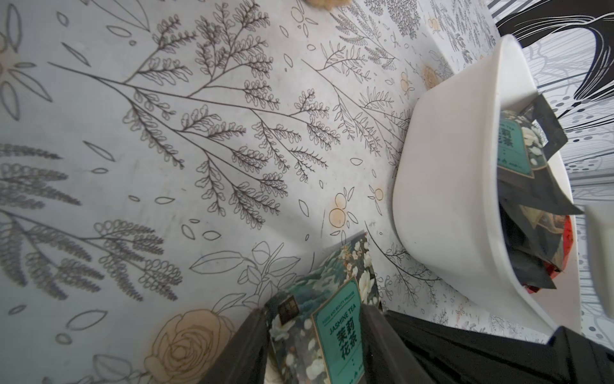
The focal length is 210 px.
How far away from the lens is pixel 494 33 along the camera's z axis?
0.351m

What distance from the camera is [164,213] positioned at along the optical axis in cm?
8.2

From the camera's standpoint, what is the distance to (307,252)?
117 mm

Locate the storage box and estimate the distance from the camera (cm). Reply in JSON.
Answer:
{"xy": [442, 165], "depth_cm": 12.4}

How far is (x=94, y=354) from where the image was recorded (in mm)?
69

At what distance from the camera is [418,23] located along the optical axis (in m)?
0.207

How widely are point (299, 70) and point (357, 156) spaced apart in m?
0.060

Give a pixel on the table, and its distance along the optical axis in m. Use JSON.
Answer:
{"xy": [165, 99], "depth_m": 0.085}

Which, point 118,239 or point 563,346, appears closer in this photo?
point 118,239

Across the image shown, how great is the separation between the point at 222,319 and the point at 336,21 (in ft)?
0.567

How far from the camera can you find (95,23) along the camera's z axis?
75 millimetres

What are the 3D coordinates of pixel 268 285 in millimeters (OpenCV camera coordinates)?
(-20, 41, 103)

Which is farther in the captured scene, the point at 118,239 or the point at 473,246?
the point at 473,246

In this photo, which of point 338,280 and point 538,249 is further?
point 538,249

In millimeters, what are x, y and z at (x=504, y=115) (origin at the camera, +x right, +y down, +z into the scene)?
(147, -56, 163)

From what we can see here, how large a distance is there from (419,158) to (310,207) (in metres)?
0.080

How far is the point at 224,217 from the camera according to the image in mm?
94

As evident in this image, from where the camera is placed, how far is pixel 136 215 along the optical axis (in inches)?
3.04

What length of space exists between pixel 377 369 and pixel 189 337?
0.070 metres
